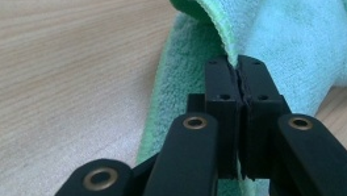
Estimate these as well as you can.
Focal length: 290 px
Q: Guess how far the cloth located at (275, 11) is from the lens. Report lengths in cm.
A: 15.8 cm
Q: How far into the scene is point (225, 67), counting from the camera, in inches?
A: 4.0 in
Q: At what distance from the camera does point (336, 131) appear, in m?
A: 0.168 m
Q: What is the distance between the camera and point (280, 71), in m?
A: 0.132 m
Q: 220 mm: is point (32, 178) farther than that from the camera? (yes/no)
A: no
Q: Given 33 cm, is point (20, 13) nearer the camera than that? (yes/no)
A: yes
